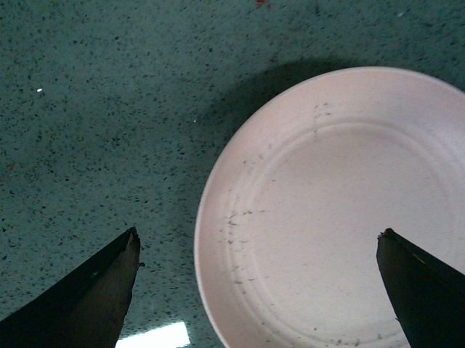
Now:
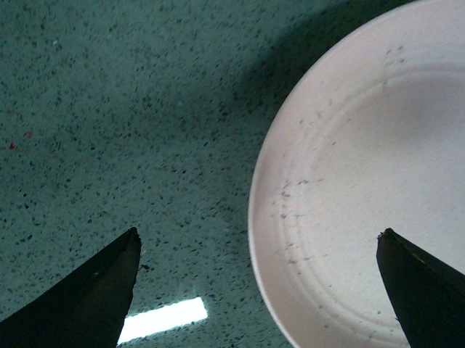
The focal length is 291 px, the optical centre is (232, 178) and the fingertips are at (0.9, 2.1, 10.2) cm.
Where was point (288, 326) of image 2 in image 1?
[229, 340]
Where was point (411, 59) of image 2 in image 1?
[335, 113]
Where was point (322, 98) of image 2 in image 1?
[262, 142]
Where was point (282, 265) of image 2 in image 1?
[228, 285]
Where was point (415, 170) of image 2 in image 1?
[342, 204]
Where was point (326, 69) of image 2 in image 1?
[265, 119]
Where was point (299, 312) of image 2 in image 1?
[242, 328]
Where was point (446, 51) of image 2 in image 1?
[363, 108]
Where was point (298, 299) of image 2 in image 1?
[243, 316]
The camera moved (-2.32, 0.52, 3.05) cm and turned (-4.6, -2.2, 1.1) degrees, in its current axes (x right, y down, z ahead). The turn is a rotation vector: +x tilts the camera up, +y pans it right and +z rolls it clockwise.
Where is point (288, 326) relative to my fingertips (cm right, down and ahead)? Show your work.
In image 1: (229, 340)
Lens distortion: small
With the camera's turn undone = (229, 340) rotated by (4.6, 2.2, -1.1) degrees = (243, 311)
Parallax in x = 243 - 288 = -45 px
Pixels from centre = 243 - 232 = 11 px
Depth = (focal length × move right - pixels from centre × move ahead) / parallax = (291 × (-2.32) - 11 × 3.05) / (-45) = (-675.12 - 33.55) / (-45) = -708.67 / (-45) = 15.7 cm
Right of the camera = (x - centre x) × depth / focal length = (288 - 232) × 15.7 / 291 = 3.0 cm
Down from the camera = (y - centre y) × depth / focal length = (326 - 178) × 15.7 / 291 = 8.0 cm
From the fingertips = (right, down, depth) - fingertips = (3.0, 8.0, 15.7) - (0.9, 2.1, 10.2) = (2.1, 5.9, 5.5) cm
Between the fingers? no
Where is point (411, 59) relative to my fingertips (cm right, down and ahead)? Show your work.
In image 1: (335, 113)
Lens distortion: small
With the camera's turn undone = (335, 113) rotated by (4.6, 2.2, -1.1) degrees = (349, 85)
Parallax in x = 349 - 411 = -62 px
Pixels from centre = 349 - 232 = 117 px
Depth = (focal length × move right - pixels from centre × move ahead) / parallax = (291 × (-2.32) - 117 × 3.05) / (-62) = (-675.12 - 356.85) / (-62) = -1031.97 / (-62) = 16.6 cm
Right of the camera ≈ 10.4 cm
Down from the camera ≈ -6.9 cm
From the fingertips = (right, down, depth) - fingertips = (10.4, -6.9, 16.6) - (0.9, 2.1, 10.2) = (9.5, -9.0, 6.4) cm
Between the fingers? no
